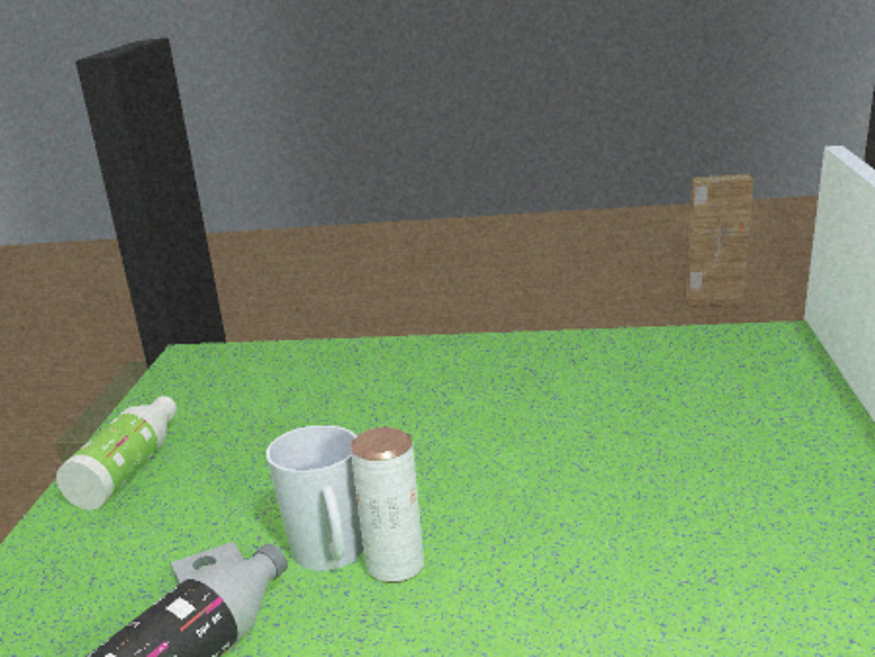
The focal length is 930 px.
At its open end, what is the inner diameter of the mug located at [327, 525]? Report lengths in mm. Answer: About 79mm.
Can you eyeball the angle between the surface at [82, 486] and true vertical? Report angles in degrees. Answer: About 0 deg.
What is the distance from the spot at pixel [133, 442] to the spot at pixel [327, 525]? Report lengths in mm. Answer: About 304mm.
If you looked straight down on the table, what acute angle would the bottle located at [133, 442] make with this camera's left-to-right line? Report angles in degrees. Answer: About 76 deg.
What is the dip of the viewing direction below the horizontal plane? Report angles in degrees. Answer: About 22 deg.
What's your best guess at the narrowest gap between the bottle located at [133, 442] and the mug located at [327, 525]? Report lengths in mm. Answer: About 218mm.
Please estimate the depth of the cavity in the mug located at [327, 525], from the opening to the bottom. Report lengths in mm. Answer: About 104mm.
